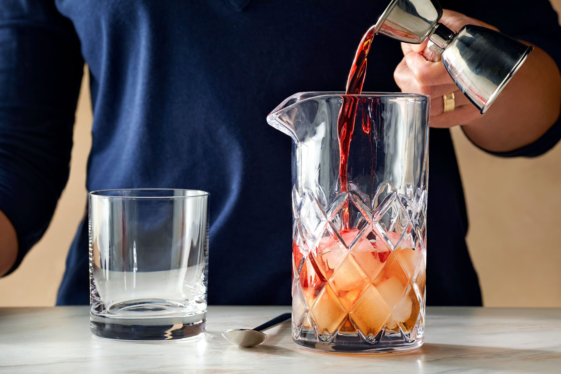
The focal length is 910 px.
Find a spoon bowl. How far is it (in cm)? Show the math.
Pixel: (244, 337)
Endpoints: (222, 335), (266, 338)
Apparent span = √((266 - 222)² + (338 - 335)²) = 44 px
Physical span ≈ 2.9 cm
Depth = focal length × physical span / apparent span = 910 × 2.9 / 44 = 60.0 cm
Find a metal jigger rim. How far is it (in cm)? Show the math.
Pixel: (506, 80)
Endpoints: (480, 113), (531, 46)
Apparent span = √((531 - 480)² + (113 - 46)²) = 84 px
Physical span ≈ 4.9 cm
Depth = focal length × physical span / apparent span = 910 × 4.9 / 84 = 53.1 cm
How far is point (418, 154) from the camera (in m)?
0.566
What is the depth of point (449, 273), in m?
0.841
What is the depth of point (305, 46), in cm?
80.4
